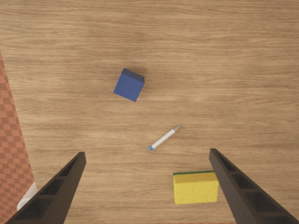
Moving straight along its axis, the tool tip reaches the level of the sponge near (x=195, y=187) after 24 centimeters.
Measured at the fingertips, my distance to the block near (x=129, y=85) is 24 centimeters.
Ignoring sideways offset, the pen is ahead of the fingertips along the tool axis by 27 centimeters.
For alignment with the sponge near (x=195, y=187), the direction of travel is right.
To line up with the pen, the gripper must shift right.
